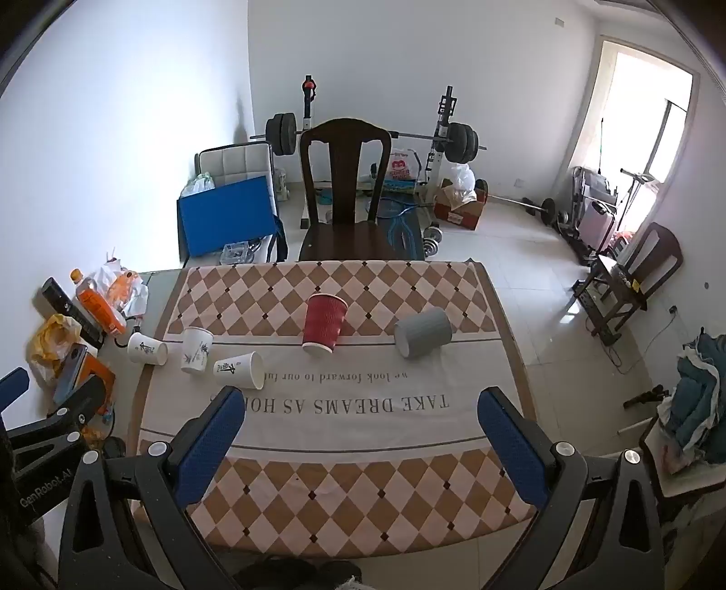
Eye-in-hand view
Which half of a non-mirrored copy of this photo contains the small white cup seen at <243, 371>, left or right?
left
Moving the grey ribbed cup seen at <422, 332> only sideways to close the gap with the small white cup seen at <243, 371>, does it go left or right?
left
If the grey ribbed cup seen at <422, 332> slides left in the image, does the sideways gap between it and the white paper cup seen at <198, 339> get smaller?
yes
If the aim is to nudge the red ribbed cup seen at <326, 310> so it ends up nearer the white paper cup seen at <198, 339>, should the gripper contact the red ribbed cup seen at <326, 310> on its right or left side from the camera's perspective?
right
